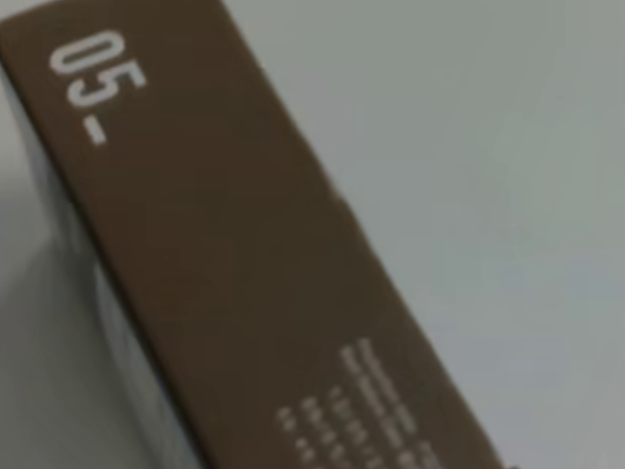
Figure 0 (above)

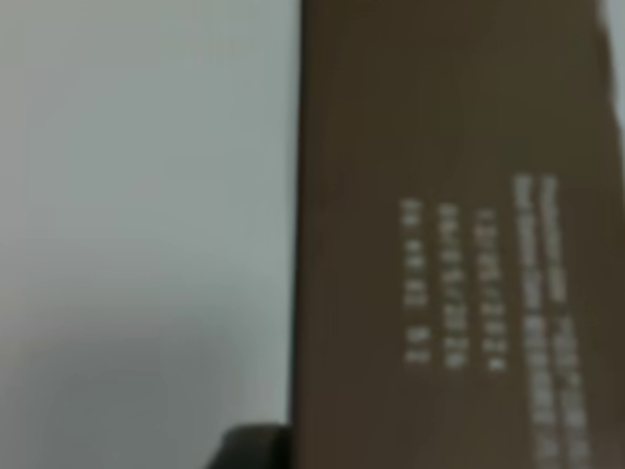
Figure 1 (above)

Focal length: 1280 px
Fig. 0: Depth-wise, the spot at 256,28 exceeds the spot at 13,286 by 37mm.
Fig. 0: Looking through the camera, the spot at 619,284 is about 249mm away.
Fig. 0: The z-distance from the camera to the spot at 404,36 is 276mm.
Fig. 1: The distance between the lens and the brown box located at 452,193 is 111mm.
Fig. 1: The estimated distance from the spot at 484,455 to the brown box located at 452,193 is 23mm.
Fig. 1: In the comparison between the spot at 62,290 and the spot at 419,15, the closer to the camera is the spot at 419,15.
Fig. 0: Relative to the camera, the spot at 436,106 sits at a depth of 267mm.
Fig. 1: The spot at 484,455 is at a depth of 101mm.
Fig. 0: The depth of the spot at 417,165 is 259mm.
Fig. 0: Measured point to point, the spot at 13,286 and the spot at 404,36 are 98mm apart.
